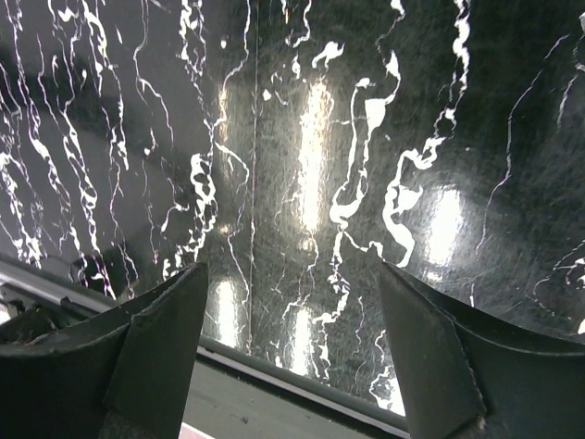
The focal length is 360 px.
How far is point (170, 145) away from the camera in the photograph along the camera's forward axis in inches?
12.55

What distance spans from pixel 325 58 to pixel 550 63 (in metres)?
0.127

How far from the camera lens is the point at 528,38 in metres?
0.189

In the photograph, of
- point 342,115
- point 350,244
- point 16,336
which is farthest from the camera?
point 16,336

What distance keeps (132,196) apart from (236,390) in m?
0.238

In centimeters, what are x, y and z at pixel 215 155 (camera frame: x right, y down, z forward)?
(-6.4, -5.3, 30.2)

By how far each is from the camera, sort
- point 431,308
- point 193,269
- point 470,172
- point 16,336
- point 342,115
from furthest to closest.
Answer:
point 16,336, point 342,115, point 470,172, point 193,269, point 431,308

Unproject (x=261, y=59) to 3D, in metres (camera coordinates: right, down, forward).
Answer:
(-0.022, -0.113, 0.256)

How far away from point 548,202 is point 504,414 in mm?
194

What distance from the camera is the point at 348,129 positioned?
24.7 cm

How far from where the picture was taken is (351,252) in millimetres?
281

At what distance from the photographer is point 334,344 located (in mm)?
321

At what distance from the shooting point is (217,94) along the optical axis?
281 mm

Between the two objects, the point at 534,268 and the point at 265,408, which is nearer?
the point at 534,268

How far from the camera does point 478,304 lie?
0.252m

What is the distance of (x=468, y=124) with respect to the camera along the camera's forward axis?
0.215 meters

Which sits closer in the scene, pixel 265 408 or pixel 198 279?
pixel 198 279

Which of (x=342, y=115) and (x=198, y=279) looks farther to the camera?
(x=342, y=115)

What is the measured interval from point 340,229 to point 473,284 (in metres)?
0.101

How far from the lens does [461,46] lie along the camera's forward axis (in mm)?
203

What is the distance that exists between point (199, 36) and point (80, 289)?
0.366 m

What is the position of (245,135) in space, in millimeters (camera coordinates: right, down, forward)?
(-36, -65, 283)

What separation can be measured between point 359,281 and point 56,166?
348 mm
